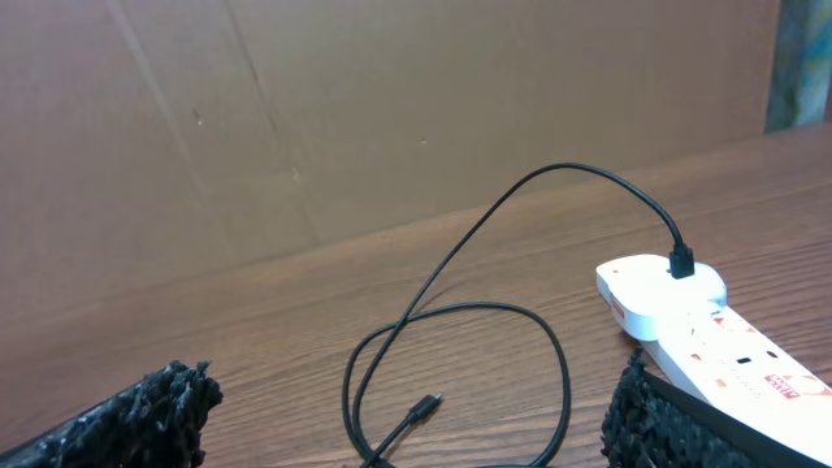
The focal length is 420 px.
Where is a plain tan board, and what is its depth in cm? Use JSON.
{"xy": [437, 95], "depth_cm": 56.9}
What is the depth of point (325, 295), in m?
0.514
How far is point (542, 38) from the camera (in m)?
0.541
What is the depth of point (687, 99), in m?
0.575
